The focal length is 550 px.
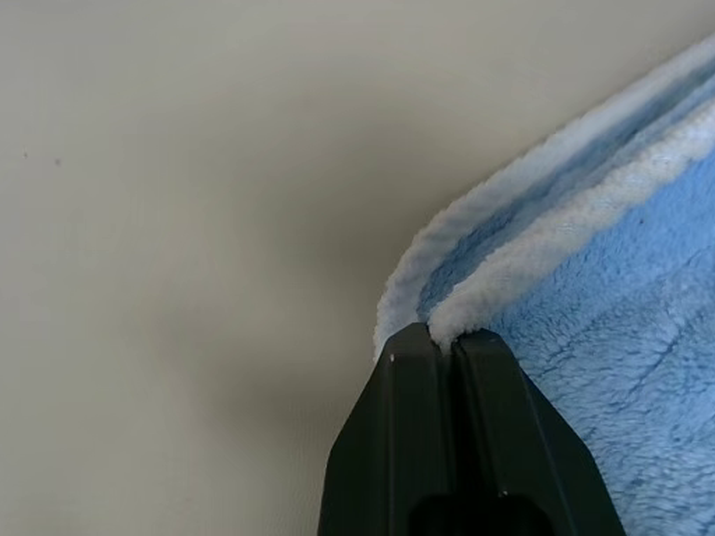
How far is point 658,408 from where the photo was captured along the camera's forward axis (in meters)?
0.087

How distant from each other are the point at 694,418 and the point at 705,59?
78 mm

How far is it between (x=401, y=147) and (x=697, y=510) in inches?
3.93

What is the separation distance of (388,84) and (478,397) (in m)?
0.109

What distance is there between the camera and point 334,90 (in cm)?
15.5

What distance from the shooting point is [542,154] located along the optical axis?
11.0 cm

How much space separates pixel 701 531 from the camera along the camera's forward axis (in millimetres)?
77

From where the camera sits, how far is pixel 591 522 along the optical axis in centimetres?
5.7

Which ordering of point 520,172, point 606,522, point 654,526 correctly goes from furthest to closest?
point 520,172 → point 654,526 → point 606,522

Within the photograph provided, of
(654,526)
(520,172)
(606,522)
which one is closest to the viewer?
(606,522)

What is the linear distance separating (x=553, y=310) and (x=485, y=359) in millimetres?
28

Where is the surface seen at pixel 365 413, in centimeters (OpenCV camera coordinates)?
(0.1, 1.8, 6.8)

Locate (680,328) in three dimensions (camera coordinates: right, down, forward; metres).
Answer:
(0.055, 0.010, 0.091)

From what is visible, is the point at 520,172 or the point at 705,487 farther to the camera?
the point at 520,172

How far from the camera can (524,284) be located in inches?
3.67

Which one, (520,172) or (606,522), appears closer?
(606,522)

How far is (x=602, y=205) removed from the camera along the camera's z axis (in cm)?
9.6

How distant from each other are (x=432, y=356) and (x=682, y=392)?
0.149ft

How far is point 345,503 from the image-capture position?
0.059 metres

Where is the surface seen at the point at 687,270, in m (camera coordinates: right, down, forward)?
(0.059, 0.000, 0.096)

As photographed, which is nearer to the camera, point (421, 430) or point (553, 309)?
point (421, 430)

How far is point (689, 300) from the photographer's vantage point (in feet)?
0.305
